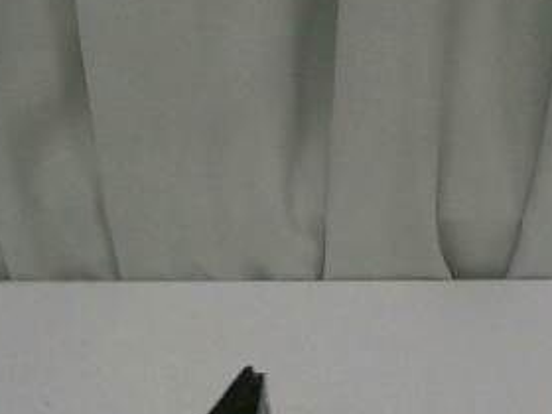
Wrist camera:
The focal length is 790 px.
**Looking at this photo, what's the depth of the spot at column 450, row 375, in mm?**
It's roughly 455 mm from the lens.

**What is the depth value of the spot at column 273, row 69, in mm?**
Roughly 437 mm from the viewpoint.

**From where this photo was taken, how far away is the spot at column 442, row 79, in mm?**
That's 436 mm.

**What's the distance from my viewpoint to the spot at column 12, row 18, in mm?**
It's 431 mm away.

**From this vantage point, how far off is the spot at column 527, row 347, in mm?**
473 mm, roughly.

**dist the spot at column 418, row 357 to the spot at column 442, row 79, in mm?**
It's about 166 mm.

